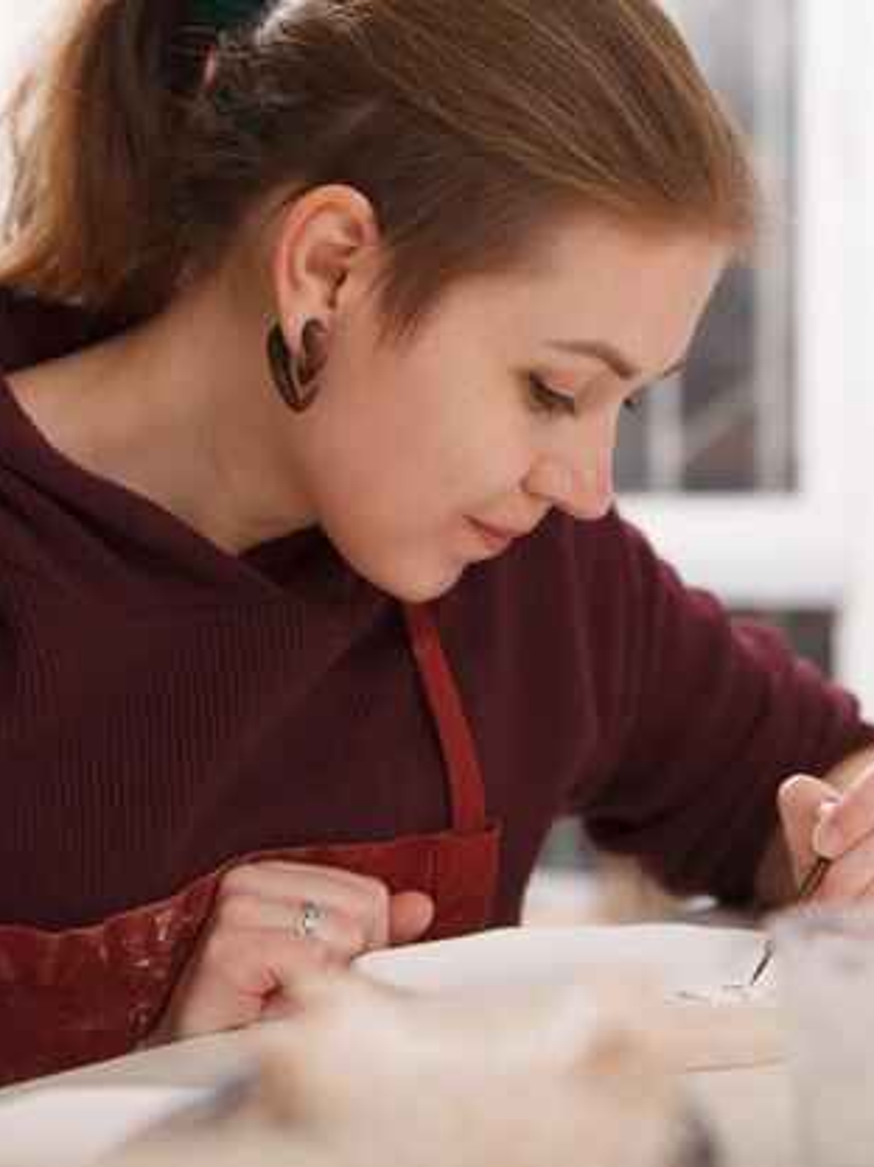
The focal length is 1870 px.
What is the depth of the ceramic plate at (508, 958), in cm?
93.9
